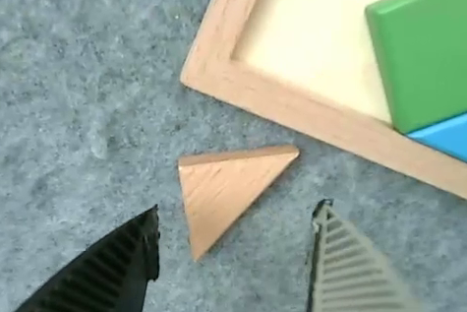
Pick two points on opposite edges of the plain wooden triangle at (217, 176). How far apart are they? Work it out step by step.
Actual span ≈ 2.2 cm
Edges: (195, 155), (248, 206)
Apparent span = sqrt((248 - 195)^2 + (206 - 155)^2) = 74 px
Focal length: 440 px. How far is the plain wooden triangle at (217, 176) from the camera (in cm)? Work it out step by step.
Distance = focal length * actual span / apparent span = 440 * 2.2 / 74 = 13.1 cm
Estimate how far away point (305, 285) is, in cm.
15.6
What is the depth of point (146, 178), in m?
0.140
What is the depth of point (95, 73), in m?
0.125
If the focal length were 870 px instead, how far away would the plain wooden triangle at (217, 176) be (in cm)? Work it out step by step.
Distance = focal length * actual span / apparent span = 870 * 2.2 / 74 = 25.9 cm
